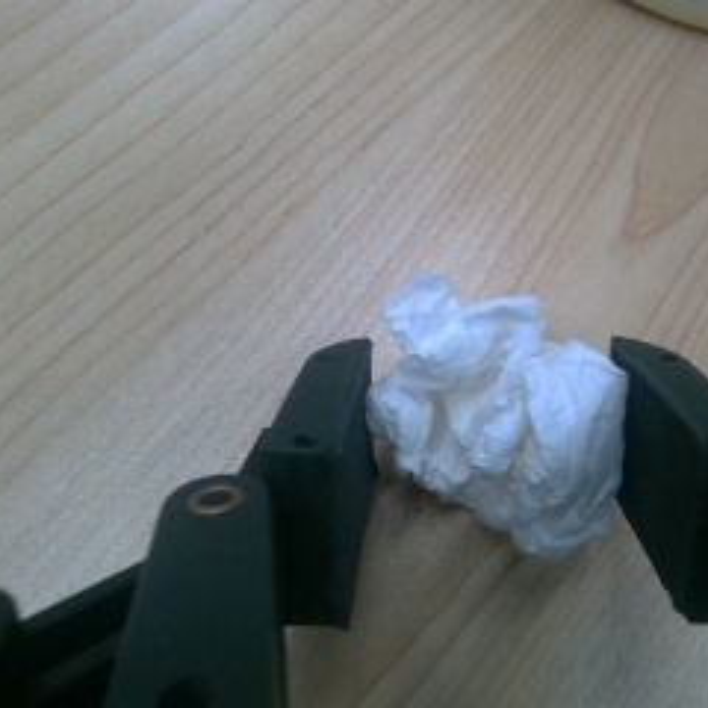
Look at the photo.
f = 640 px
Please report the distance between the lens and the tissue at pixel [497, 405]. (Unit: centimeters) The tissue at pixel [497, 405] sits about 8.6 centimeters away.
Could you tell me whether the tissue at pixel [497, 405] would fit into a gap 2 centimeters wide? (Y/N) N
